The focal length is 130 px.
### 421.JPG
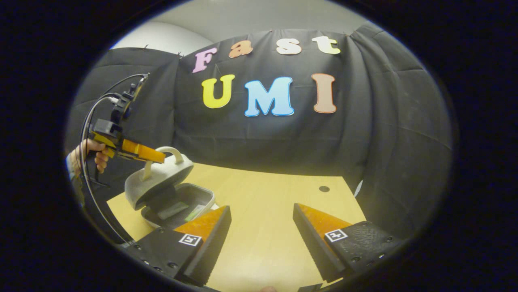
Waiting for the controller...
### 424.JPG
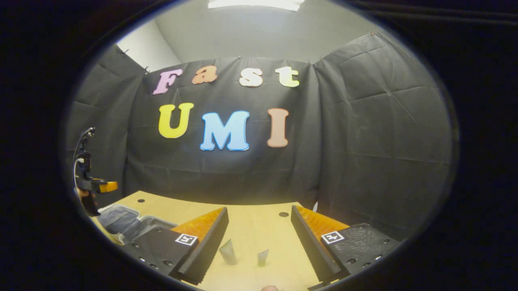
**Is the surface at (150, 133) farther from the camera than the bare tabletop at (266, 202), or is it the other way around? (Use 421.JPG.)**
the surface at (150, 133)

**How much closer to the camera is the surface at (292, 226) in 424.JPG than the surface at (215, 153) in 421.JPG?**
41.9 centimeters

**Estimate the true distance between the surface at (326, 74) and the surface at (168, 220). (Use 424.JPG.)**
141.4 centimeters

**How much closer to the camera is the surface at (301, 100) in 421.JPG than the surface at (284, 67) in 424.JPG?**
10.5 centimeters

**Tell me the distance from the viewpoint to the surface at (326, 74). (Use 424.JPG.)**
70.5 centimeters

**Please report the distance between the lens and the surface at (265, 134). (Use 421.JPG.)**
81.1 centimeters

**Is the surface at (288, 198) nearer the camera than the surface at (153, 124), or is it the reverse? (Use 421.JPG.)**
the surface at (288, 198)

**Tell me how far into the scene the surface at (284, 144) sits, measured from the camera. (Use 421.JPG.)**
79.2 centimeters

